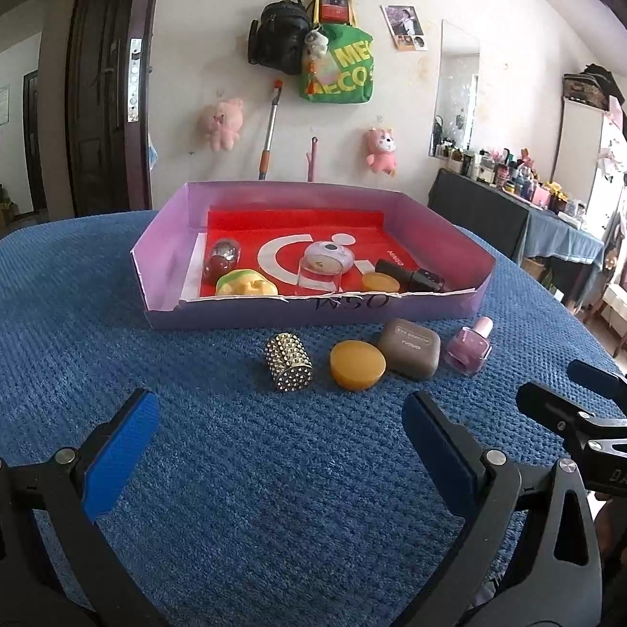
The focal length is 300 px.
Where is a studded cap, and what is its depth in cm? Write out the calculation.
Position in the image: (289, 362)
Edge pixels: (280, 333), (297, 390)
Size in the image = √((297 − 280)² + (390 − 333)²) = 59 px
True size ≈ 3.8 cm
Distance from the camera = focal length × true size / size in the image = 300 × 3.8 / 59 = 19.3 cm
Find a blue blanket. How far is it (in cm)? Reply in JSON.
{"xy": [40, 314], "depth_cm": 22.5}
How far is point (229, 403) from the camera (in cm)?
17.3
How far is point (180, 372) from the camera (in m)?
0.191
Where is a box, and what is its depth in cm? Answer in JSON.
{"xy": [310, 314], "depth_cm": 22.0}
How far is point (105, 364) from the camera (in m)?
0.188
